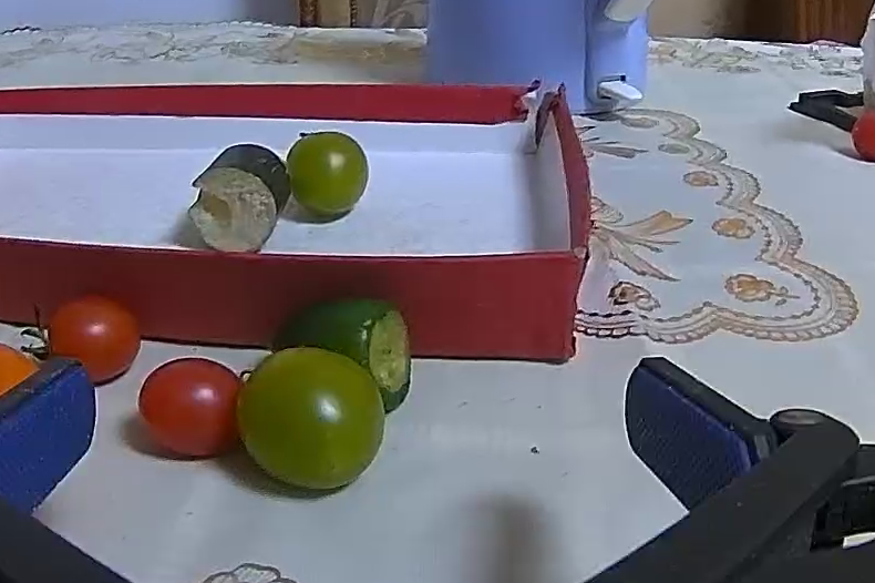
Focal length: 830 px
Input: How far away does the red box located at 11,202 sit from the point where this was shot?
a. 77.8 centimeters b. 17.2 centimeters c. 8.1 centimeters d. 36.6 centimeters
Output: d
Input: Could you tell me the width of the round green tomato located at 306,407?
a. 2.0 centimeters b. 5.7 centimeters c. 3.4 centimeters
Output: c
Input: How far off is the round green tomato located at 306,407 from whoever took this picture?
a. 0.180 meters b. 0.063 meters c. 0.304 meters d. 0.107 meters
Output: a
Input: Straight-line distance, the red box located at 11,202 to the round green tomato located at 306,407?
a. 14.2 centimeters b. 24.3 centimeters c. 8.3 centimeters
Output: b
